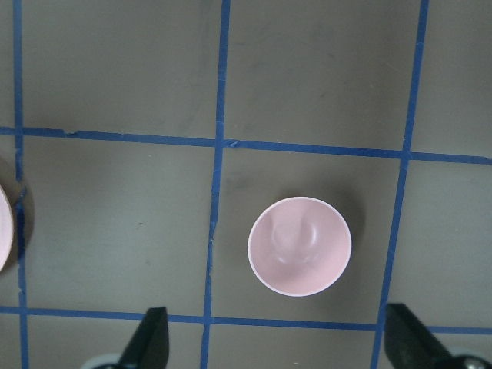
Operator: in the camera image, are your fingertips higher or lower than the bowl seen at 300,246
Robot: lower
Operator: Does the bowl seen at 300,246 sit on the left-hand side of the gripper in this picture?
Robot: nope
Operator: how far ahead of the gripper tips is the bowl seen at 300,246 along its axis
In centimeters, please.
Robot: 30.0
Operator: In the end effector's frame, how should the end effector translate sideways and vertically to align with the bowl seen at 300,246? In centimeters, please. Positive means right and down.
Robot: (5.4, 5.2)
